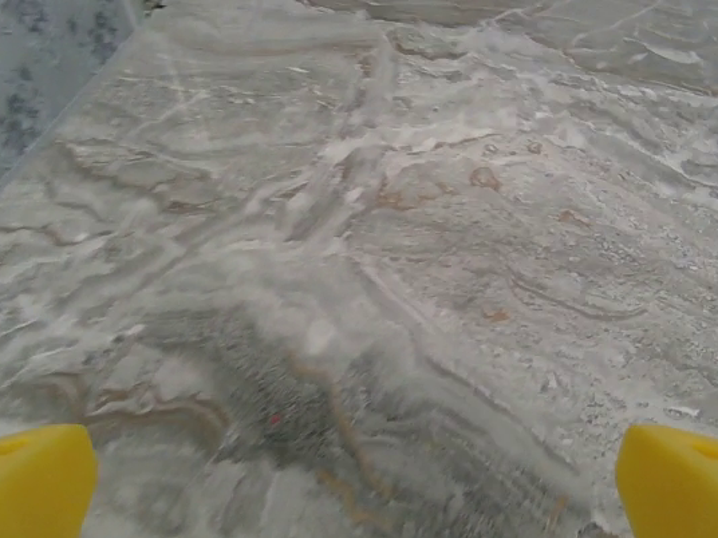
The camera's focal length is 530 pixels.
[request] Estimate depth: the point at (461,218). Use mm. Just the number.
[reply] 231
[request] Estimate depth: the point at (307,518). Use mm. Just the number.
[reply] 159
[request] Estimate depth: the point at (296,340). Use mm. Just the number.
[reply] 198
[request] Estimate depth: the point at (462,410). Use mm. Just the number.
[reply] 178
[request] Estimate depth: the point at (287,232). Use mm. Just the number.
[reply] 232
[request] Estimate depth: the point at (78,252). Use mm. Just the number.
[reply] 231
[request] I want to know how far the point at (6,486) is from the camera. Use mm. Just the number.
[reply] 72
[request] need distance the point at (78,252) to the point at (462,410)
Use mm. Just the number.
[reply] 178
